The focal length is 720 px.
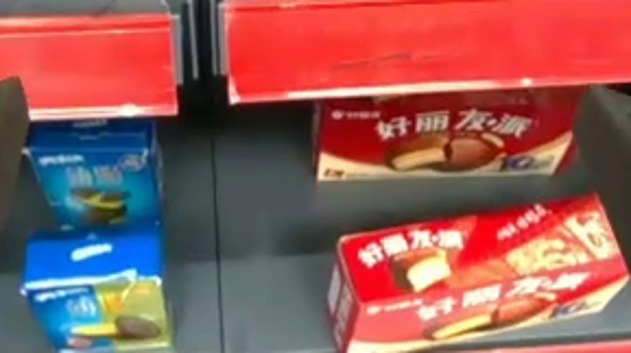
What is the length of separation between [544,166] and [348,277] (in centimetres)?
26.7

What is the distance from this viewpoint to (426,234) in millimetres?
557

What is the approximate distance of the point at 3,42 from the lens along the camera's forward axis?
0.27 meters

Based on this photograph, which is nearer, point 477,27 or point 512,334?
point 477,27

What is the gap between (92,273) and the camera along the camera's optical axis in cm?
49.8

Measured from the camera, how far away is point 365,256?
54.2 centimetres

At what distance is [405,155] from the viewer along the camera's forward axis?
0.67 meters

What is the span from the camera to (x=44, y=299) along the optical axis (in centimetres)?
50.2

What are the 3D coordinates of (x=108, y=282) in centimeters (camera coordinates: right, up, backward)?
(-14.7, -7.4, -49.9)

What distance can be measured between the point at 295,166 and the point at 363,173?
0.07 metres

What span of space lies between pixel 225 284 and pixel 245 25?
14.67 inches

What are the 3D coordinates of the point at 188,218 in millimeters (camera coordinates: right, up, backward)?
(-118, -39, -655)

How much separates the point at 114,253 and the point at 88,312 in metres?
0.05

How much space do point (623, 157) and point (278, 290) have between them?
0.53 m

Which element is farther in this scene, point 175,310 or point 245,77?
point 175,310

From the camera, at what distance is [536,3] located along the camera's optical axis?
299 millimetres

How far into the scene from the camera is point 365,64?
307 mm

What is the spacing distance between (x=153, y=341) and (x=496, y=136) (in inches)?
13.60

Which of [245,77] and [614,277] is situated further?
[614,277]

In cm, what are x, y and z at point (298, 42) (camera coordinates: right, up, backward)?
(-0.8, 5.7, -29.7)

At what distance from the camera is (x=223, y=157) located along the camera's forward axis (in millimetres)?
690
